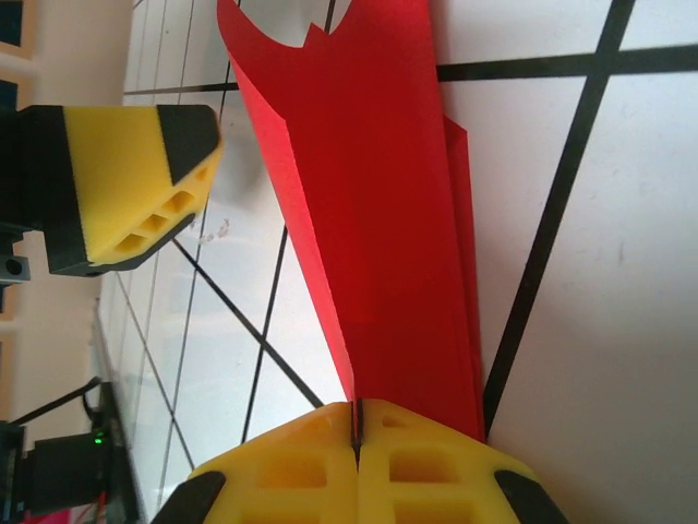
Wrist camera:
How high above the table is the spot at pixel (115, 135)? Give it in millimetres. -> It's 57 mm up.
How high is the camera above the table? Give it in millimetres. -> The camera is at 76 mm.
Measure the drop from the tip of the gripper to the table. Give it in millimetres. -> The drop is 17 mm.
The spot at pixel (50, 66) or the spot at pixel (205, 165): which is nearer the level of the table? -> The spot at pixel (205, 165) is lower.
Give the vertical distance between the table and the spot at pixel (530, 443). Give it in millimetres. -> It's 0 mm up.
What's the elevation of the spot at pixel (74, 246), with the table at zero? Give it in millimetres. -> Its height is 66 mm.
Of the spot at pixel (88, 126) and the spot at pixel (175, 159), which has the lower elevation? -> It's the spot at pixel (175, 159).
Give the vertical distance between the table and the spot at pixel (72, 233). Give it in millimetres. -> It's 67 mm up.
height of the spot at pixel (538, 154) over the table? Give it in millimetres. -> Its height is 0 mm.
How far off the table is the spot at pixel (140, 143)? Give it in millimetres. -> It's 50 mm up.
